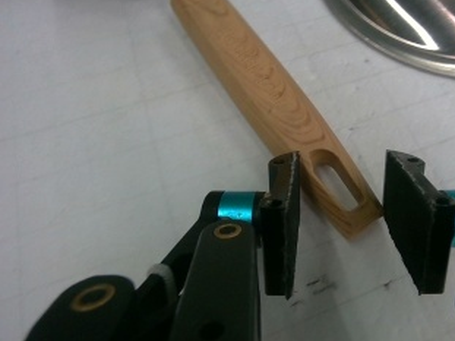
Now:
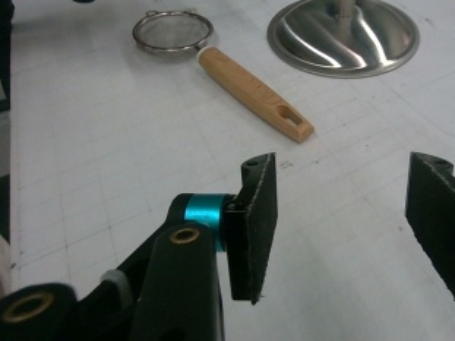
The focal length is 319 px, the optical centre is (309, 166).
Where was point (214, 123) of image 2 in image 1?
[188, 151]
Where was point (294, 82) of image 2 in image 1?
[354, 73]
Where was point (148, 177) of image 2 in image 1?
[38, 272]
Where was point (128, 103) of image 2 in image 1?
[33, 75]
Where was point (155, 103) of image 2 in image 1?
[85, 83]
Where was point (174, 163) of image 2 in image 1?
[97, 241]
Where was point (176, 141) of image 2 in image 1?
[109, 184]
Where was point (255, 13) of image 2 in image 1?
out of view
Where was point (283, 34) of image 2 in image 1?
out of view
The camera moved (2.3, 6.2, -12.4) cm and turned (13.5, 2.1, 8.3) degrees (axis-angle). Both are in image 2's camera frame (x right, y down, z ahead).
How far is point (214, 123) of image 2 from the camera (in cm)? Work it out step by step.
Match in image 1: (188, 151)
Lens distortion: small
Corrected for the turn = (188, 151) rotated by (-13.5, -2.1, -8.3) degrees = (176, 246)
Shift in y = 246 - 123 = 123 px
Pixels from centre = 246 - 166 = 80 px
Depth = (focal length * move down - pixels from centre * move ahead) / shift = (319 * 6.2 - 80 * (-12.4)) / 123 = (1977.8 - (-992)) / 123 = 2969.8 / 123 = 24.1 cm
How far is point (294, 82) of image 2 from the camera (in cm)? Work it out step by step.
Match in image 1: (354, 73)
Lens distortion: small
Corrected for the turn = (354, 73) rotated by (-13.5, -2.1, -8.3) degrees = (333, 146)
Shift in y = 146 - 82 = 64 px
Pixels from centre = 146 - 166 = -20 px
Depth = (focal length * move down - pixels from centre * move ahead) / shift = (319 * 6.2 - (-20) * (-12.4)) / 64 = (1977.8 - 248) / 64 = 1729.8 / 64 = 27.0 cm
